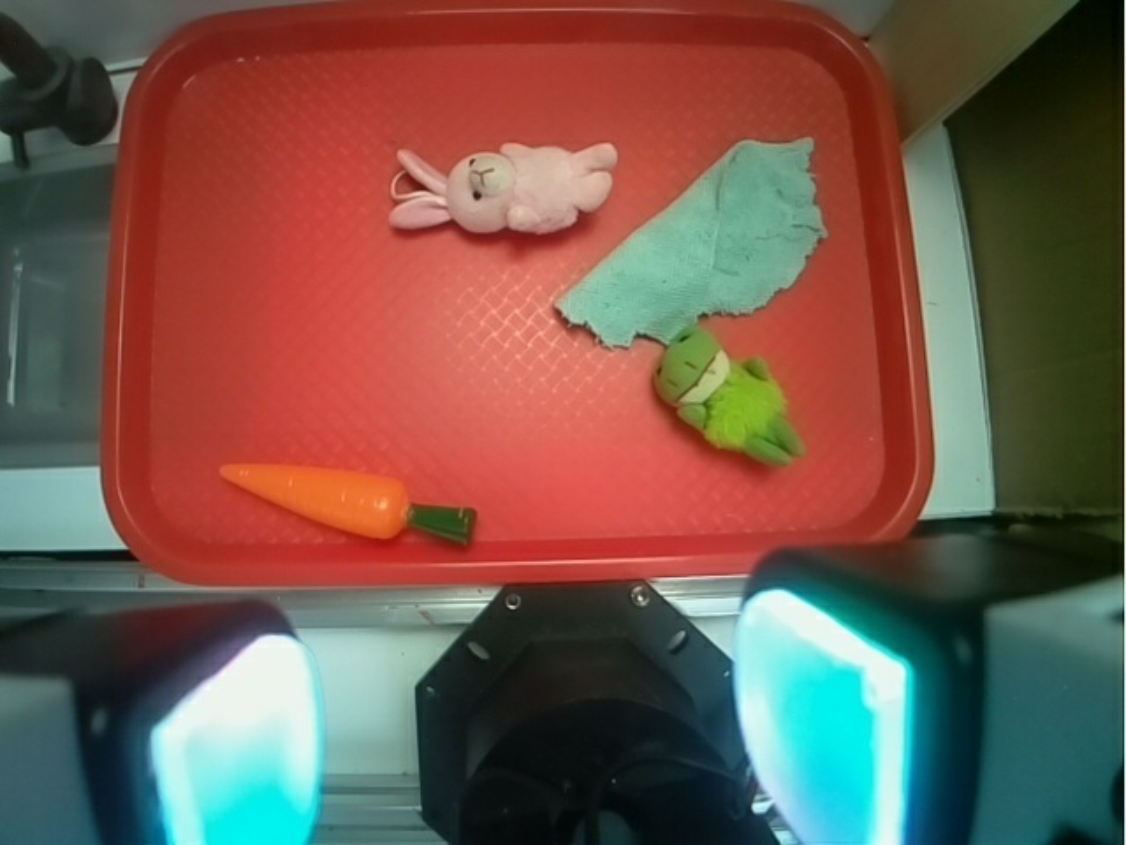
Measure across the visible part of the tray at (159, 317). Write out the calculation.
Actual span ≈ 40.9 cm
Edge pixels: (109, 293), (917, 293)
Apparent span = 917 − 109 = 808 px
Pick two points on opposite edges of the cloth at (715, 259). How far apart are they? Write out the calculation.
Actual span ≈ 6.9 cm
Edge pixels: (669, 207), (758, 309)
Apparent span = √((758 − 669)² + (309 − 207)²) = 135 px
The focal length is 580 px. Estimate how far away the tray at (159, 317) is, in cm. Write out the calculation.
Distance from the camera = focal length × actual span ÷ apparent span = 580 × 40.9 ÷ 808 = 29.4 cm
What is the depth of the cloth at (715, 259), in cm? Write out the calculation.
Distance from the camera = focal length × actual span ÷ apparent span = 580 × 6.9 ÷ 135 = 29.6 cm
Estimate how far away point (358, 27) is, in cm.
29.4
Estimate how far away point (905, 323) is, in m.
0.285
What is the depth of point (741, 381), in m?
0.269
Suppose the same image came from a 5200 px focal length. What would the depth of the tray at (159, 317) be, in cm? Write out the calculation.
Distance from the camera = focal length × actual span ÷ apparent span = 5200 × 40.9 ÷ 808 = 263.2 cm
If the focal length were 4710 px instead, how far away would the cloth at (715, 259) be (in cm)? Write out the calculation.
Distance from the camera = focal length × actual span ÷ apparent span = 4710 × 6.9 ÷ 135 = 240.7 cm
